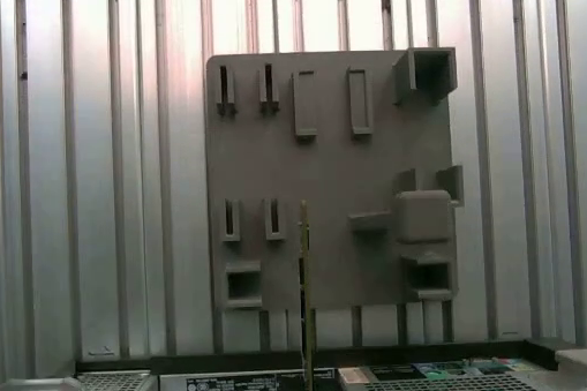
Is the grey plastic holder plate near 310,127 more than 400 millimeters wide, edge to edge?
No
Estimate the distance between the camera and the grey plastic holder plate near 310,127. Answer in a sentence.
The photo places the grey plastic holder plate near 310,127 at a depth of 379 millimeters.
